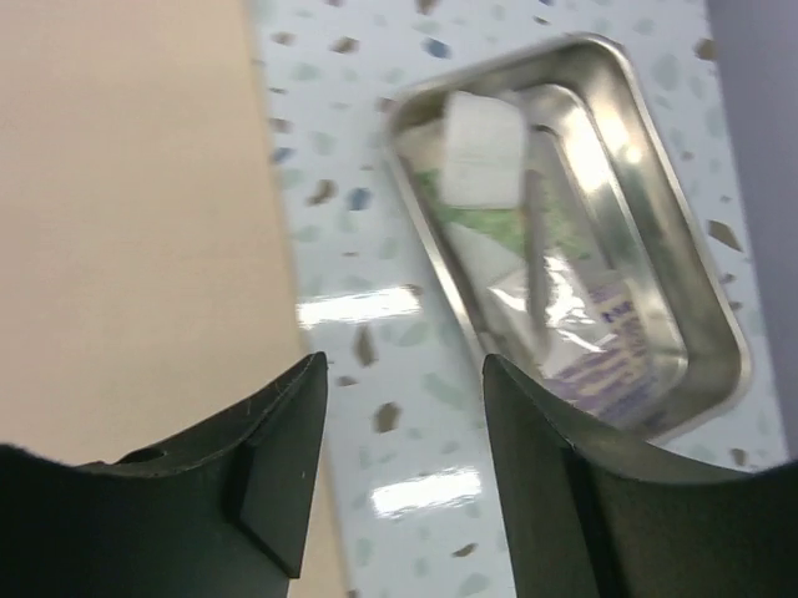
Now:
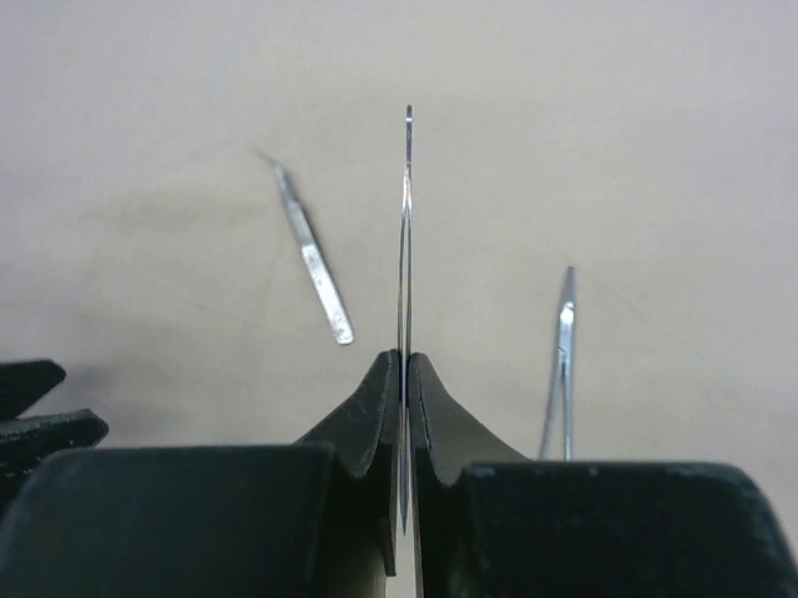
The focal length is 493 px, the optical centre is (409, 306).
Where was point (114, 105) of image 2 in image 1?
out of view
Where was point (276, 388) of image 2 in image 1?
out of view
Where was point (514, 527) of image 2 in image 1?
on the gripper
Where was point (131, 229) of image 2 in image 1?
out of view
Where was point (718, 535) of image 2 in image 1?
on the gripper
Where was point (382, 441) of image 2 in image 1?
on the gripper
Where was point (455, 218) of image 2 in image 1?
out of view
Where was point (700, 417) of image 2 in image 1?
out of view
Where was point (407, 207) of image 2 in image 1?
out of view
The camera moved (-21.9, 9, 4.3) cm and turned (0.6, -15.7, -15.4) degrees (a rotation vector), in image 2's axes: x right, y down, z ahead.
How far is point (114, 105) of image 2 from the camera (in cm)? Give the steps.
In image 1: out of view, so can't triangulate
Depth: about 29.2 cm
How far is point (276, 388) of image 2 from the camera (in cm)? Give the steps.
In image 1: out of view, so can't triangulate
Depth: about 27.1 cm
